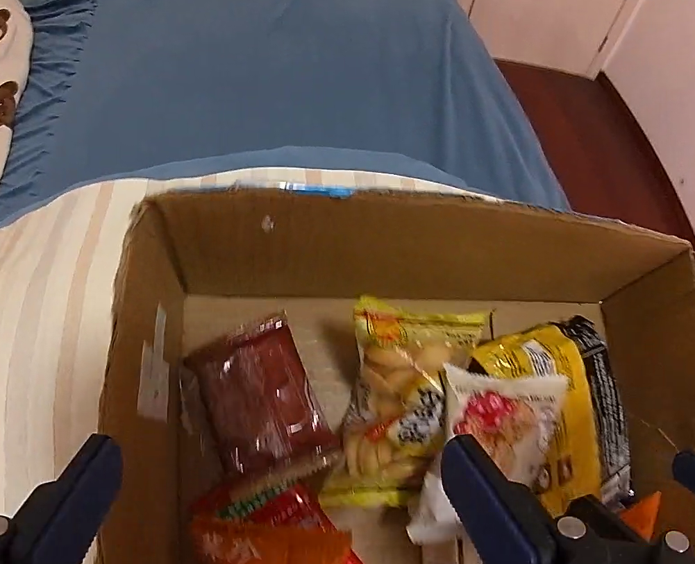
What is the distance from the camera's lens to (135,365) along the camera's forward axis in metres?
0.15

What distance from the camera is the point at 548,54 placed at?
168.9cm

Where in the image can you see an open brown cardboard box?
[652,277]

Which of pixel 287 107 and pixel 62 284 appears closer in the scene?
pixel 62 284

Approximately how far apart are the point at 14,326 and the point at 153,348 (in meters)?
0.14

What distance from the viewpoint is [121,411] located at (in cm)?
13.3

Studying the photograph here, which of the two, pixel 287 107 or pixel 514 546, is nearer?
pixel 514 546

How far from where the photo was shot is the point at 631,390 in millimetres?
269

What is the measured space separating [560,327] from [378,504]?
6.36 inches

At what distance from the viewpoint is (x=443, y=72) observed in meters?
0.87

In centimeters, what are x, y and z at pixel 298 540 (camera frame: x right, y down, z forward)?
(-1.9, 12.0, 17.1)

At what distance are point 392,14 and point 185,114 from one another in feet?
2.01

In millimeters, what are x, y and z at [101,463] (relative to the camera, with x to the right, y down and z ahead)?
(-57, 43, 81)

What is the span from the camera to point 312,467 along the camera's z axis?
21.0 centimetres

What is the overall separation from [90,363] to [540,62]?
2202 millimetres

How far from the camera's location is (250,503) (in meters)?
0.20

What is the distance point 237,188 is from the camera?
15.6 cm

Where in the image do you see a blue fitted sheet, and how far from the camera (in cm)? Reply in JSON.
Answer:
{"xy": [264, 61], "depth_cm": 85.9}

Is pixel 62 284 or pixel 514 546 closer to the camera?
pixel 514 546
